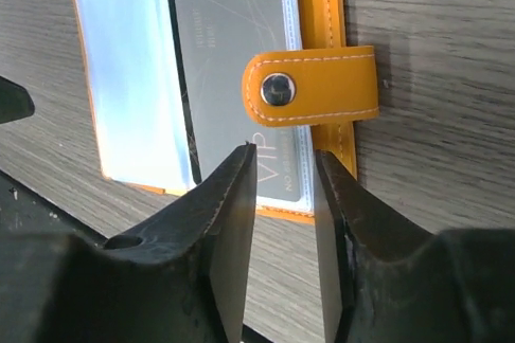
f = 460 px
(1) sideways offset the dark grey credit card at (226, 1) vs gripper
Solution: left by 20 mm
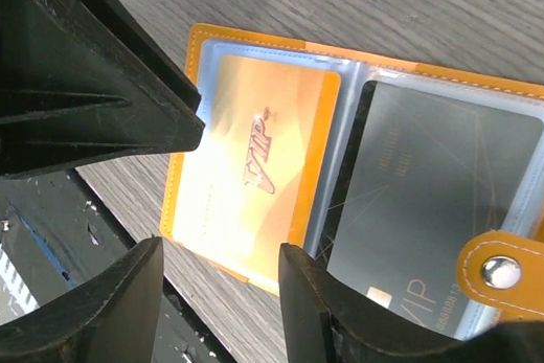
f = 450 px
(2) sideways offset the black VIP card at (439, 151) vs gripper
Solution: right by 71 mm
